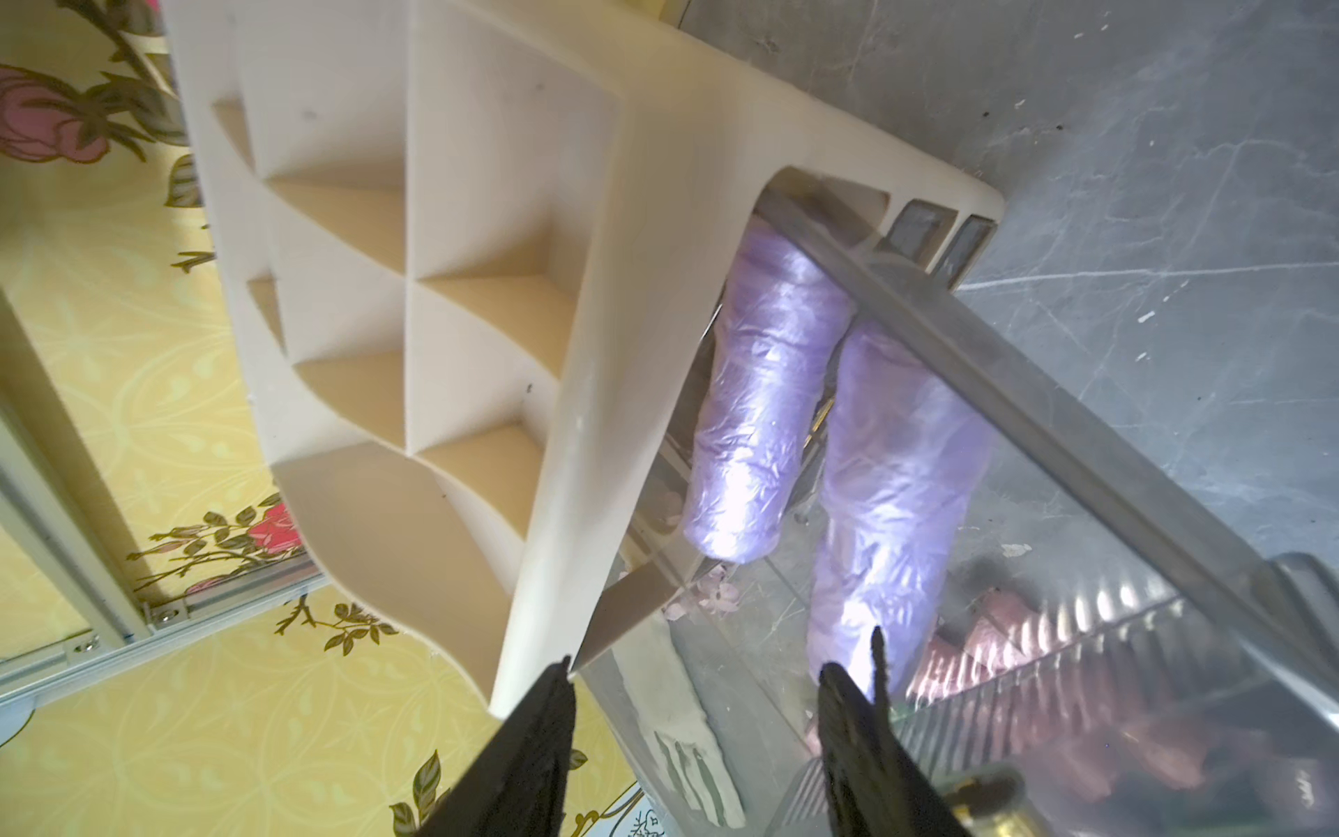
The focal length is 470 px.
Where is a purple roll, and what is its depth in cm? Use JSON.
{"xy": [783, 321], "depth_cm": 12.5}
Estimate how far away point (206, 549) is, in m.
0.53
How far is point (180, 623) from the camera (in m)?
0.55
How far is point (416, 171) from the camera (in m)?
0.09
